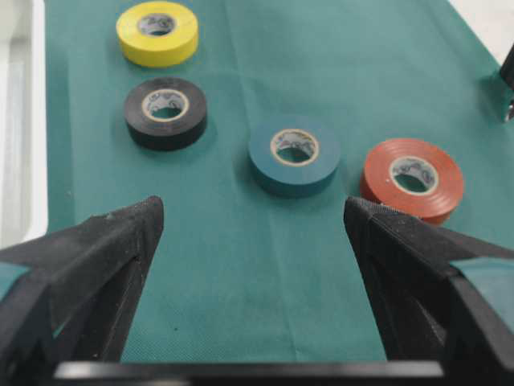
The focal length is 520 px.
(1) what is distance of the teal tape roll located at (295, 154) to the camera
A rough figure will do.
Solution: 42 centimeters
(2) How wide is the teal tape roll located at (295, 154), so I know how far to open the claw? A rough figure will do.
Solution: 7 centimeters
